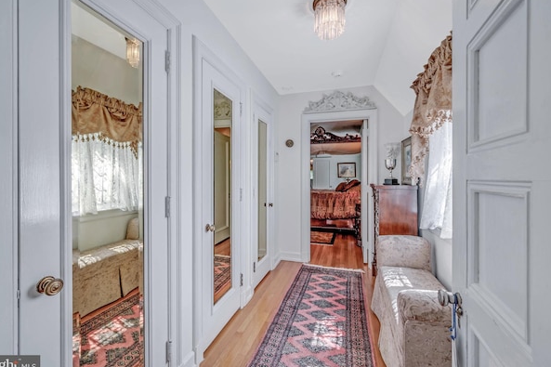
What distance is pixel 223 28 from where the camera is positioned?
2.15m

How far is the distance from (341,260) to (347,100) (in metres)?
2.39

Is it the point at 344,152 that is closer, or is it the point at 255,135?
the point at 255,135

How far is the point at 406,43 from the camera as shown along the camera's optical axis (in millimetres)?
2168

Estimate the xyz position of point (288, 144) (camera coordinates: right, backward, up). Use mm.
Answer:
(197, -3937, 606)

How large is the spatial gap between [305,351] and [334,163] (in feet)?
25.3

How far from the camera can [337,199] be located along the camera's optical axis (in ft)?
19.4

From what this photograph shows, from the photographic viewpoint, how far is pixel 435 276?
239cm

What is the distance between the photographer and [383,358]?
185 centimetres

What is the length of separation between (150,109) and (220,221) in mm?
1138

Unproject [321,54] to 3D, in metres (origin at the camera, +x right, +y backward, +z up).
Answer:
(0.49, -2.70, 1.37)

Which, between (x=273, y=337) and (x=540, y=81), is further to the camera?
(x=273, y=337)

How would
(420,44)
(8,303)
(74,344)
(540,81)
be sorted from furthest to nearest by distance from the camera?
(420,44) > (74,344) > (8,303) > (540,81)

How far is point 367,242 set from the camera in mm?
3820

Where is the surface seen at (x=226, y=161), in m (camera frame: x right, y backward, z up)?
(-0.44, -2.30, 0.20)

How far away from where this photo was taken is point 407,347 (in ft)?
4.68

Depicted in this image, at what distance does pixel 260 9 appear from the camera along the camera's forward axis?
6.43 feet

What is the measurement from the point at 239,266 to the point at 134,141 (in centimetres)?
164

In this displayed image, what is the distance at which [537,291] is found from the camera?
1.61 feet

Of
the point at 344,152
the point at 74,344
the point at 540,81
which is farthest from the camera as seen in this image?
the point at 344,152

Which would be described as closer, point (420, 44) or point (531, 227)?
point (531, 227)

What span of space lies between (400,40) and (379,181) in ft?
6.31

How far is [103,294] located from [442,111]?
219 cm
